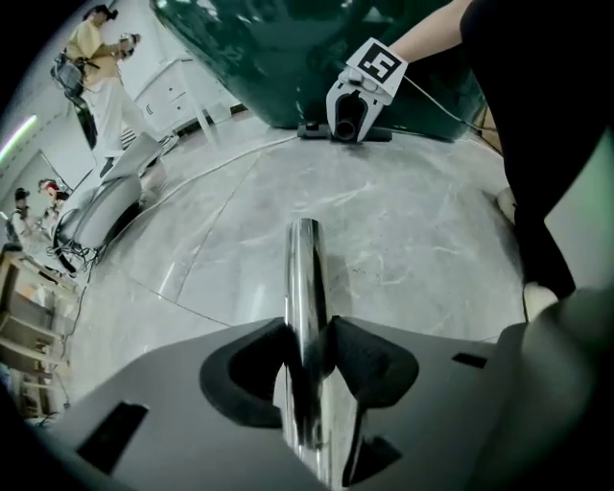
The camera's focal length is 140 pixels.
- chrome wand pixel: x=305, y=268
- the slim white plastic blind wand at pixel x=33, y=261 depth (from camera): not found
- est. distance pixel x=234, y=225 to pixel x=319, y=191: 6 in
